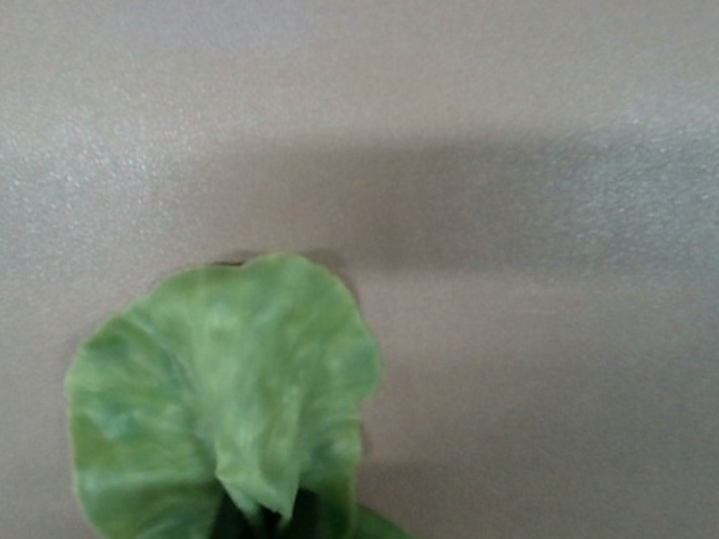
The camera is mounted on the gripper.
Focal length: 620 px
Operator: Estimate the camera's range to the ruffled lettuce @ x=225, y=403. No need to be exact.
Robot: 14 cm
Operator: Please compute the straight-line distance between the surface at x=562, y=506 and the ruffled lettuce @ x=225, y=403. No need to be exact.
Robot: 9 cm
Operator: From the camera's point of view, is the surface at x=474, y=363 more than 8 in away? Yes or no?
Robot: no
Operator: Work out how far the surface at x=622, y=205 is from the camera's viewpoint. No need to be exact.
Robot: 15 cm
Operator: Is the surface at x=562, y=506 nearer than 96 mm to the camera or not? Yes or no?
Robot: no
